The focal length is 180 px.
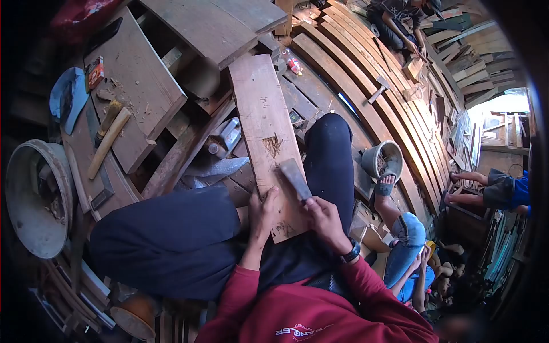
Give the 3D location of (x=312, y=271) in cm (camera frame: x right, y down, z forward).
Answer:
(10.1, 23.9, 38.6)

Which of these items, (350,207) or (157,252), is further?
(350,207)

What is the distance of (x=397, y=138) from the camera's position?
1015mm

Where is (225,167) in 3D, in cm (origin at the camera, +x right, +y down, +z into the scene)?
(-24.4, -4.1, 90.3)

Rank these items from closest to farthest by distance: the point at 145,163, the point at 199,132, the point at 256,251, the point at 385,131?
the point at 256,251 → the point at 199,132 → the point at 145,163 → the point at 385,131

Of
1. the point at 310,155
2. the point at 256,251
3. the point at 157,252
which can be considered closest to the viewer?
the point at 157,252

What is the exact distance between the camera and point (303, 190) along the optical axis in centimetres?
38.6

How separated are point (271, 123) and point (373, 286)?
470 mm

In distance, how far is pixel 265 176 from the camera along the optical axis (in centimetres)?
39.7

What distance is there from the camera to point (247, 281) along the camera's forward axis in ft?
1.113

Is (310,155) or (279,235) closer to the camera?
(279,235)

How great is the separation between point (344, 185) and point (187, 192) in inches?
15.17

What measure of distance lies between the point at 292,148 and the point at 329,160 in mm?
99

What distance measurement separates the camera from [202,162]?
867mm

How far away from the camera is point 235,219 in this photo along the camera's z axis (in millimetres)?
405

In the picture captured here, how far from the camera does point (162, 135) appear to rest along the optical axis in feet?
2.751

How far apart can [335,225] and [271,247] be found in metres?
0.170

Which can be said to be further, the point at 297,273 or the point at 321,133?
the point at 321,133

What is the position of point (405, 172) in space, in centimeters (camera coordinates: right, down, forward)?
(103.8, -2.6, 107.9)

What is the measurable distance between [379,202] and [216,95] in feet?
3.310

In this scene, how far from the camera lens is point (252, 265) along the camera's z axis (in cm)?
35.9

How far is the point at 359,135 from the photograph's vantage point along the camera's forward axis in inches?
42.16

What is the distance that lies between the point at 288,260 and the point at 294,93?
895mm
